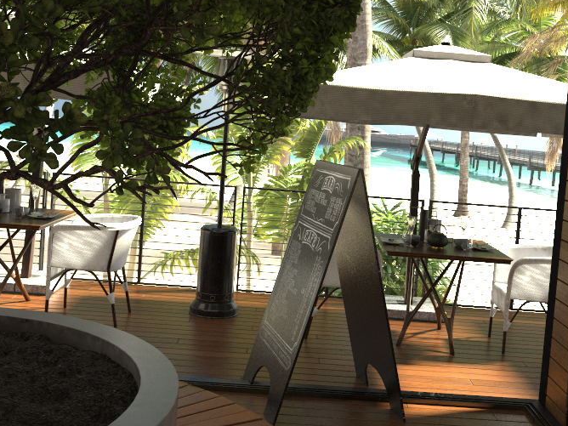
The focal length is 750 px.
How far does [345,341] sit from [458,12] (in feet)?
96.1

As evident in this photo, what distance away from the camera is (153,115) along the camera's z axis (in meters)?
1.67

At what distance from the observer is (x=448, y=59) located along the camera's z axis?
548 centimetres

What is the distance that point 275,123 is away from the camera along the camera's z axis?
166cm

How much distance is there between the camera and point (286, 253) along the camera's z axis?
15.5 ft

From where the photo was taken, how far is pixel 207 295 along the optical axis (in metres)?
6.17

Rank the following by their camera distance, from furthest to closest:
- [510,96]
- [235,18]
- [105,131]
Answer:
[510,96], [235,18], [105,131]

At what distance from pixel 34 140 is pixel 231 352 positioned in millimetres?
4340

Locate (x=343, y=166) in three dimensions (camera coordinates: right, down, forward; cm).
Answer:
(34, -26, 421)

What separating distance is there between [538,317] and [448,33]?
25324 millimetres

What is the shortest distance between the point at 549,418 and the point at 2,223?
3838 mm

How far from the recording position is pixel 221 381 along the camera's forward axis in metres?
4.62

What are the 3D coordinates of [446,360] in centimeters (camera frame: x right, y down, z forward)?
(117, 105, 544)

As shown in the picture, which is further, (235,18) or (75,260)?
(75,260)

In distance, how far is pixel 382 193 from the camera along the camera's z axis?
1933 inches

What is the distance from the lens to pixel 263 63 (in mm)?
1451

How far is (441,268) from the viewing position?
11546 millimetres

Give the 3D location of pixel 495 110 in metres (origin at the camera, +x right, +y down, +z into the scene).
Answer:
(1.32, -0.64, 4.63)

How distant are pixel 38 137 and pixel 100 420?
114cm

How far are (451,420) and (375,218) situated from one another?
7.46 metres

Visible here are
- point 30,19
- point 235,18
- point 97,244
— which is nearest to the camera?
point 30,19

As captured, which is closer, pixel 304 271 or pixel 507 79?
pixel 304 271

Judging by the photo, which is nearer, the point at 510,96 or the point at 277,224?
the point at 510,96
